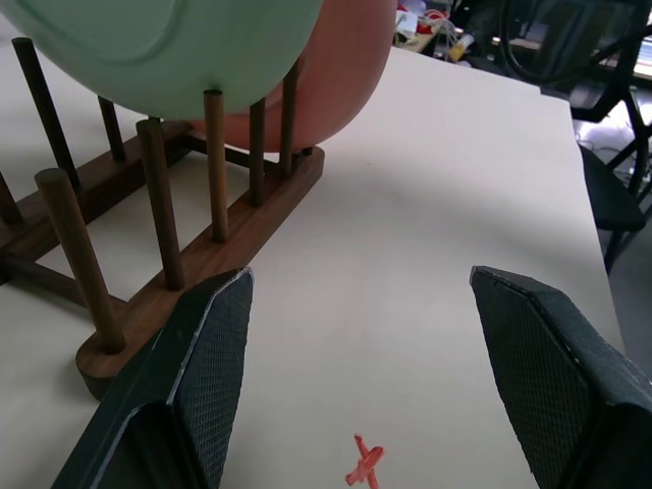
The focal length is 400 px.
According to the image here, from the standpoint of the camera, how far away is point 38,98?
19.7 centimetres

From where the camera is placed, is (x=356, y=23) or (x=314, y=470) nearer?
(x=314, y=470)

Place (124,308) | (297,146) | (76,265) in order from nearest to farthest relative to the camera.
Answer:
1. (76,265)
2. (124,308)
3. (297,146)

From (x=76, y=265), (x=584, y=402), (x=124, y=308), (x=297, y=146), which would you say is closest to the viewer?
(x=584, y=402)

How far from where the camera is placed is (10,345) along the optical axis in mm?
167

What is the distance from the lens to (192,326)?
6.9 centimetres

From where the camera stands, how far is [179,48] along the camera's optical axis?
14.7 centimetres

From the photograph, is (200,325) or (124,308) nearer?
(200,325)

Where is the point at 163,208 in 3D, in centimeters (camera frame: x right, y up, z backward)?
(-6.3, 1.5, -15.3)

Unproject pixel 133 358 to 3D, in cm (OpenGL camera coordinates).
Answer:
(-3.1, -1.8, -6.5)

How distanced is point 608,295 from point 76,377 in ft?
0.956

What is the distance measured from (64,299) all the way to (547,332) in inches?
8.02

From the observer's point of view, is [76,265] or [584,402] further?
[76,265]

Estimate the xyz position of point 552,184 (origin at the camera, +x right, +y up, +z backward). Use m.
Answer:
(0.200, 0.055, -0.352)

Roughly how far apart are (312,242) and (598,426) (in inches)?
7.78

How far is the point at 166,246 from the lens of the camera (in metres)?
0.165

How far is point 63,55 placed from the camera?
0.170 metres

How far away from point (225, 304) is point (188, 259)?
0.126m

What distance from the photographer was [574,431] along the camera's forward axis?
62 millimetres

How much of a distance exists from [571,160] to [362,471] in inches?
15.04

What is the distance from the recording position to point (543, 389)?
0.232 feet

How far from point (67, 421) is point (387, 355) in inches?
5.27

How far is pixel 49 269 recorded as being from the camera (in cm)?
18.7
